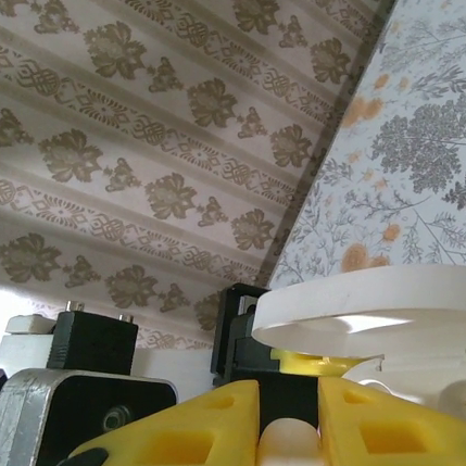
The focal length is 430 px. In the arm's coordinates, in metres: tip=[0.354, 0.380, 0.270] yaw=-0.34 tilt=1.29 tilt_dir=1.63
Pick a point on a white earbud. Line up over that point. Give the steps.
White earbud: at (289, 461)
Where the gripper would land: right of the image
Error right in the image ≈ 0.000 m
Error up in the image ≈ -0.013 m
Image right, in the arm's axes = (cos(yaw), sin(yaw)) = (cos(-0.34), sin(-0.34)) = (0.943, -0.333)
Image up, in the arm's axes = (-sin(yaw), cos(yaw)) = (0.333, 0.943)
Move = error right × image right + error up × image up = 0.000 × (0.943, -0.333) + (-0.013) × (0.333, 0.943) = (-0.004, -0.012) m
Goal = tip + move = (0.354, 0.380) + (-0.004, -0.012) = (0.350, 0.368) m
Length of the move = √((-0.004)² + (-0.012)²) = 0.013 m
Lined up already (within 0.02 m)? 0.013 < 0.02, so yes
